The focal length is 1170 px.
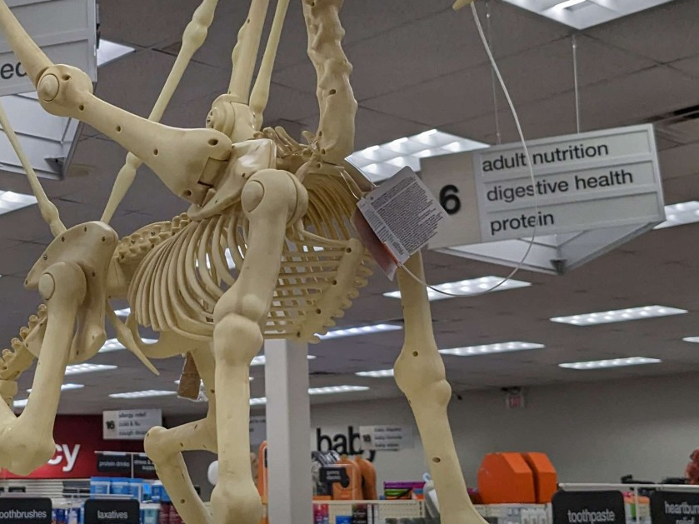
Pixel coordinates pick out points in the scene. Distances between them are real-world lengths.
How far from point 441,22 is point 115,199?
301 cm

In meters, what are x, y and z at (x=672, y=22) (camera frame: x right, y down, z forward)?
(1.40, -1.05, 5.33)

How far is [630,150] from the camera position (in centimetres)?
500

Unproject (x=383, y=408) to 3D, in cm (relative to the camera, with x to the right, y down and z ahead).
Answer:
(54, 251, 2051)

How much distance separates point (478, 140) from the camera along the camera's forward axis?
681 cm

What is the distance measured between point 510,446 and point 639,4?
583 inches

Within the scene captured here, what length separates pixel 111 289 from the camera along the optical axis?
236 cm

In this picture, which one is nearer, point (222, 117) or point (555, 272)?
point (222, 117)

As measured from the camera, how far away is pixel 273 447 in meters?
5.73

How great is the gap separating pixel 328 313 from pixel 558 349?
12661 millimetres

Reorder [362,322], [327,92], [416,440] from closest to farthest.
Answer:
[327,92]
[362,322]
[416,440]

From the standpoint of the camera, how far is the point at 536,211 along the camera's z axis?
507cm

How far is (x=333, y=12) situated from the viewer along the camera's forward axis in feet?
6.69

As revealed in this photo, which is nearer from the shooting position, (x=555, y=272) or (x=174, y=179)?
(x=174, y=179)

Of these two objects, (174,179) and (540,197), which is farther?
(540,197)

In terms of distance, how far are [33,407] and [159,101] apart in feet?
2.15

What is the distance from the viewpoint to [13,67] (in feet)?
10.0

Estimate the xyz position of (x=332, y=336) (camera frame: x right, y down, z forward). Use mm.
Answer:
(-209, 815, 12923)

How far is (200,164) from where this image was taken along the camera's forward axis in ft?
6.81

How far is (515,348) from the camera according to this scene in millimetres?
14550

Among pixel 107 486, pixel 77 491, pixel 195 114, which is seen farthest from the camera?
pixel 77 491

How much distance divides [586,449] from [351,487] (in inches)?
462

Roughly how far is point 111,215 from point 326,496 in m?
5.80
